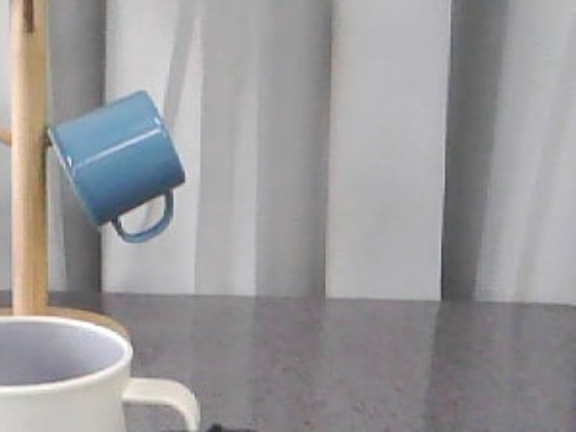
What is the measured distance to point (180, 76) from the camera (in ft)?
2.441

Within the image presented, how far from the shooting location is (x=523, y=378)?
0.640 metres

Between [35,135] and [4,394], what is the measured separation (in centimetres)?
33.8

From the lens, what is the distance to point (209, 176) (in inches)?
30.35

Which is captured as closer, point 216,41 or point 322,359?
point 322,359

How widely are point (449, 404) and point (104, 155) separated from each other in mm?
263

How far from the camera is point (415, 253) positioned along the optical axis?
0.805 metres

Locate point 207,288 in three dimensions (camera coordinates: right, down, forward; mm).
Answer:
(-68, 61, 793)

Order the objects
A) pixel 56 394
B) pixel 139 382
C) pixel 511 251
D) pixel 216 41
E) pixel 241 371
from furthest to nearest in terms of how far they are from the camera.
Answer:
pixel 511 251 → pixel 216 41 → pixel 241 371 → pixel 139 382 → pixel 56 394

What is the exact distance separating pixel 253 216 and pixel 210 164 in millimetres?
57

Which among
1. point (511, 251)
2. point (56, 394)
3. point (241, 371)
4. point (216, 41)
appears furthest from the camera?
point (511, 251)

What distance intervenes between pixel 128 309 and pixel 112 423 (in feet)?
1.332

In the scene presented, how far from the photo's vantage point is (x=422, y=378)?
622 millimetres

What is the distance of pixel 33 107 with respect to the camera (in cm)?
60.1

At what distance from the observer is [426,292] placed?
0.812 meters

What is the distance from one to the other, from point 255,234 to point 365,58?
165 mm

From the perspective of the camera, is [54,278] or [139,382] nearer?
[139,382]

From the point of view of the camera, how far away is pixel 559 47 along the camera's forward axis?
30.65 inches

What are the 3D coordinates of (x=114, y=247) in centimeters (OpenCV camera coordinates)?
(-14.2, 2.6, 77.0)

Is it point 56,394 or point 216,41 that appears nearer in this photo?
point 56,394

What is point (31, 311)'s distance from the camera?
64.0 cm

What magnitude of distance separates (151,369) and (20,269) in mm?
116

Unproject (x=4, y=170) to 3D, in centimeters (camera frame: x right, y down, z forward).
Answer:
(-22.2, -3.6, 73.3)
